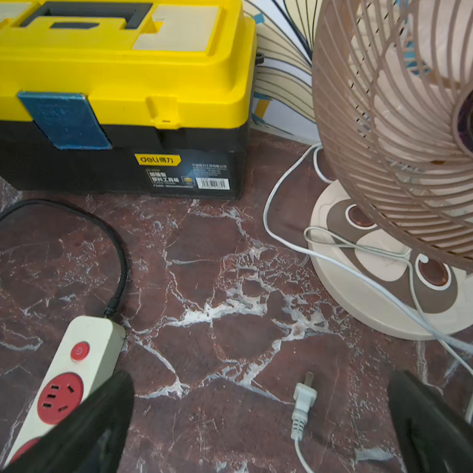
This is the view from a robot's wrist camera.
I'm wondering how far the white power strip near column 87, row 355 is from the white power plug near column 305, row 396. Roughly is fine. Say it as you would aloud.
Twenty-one centimetres
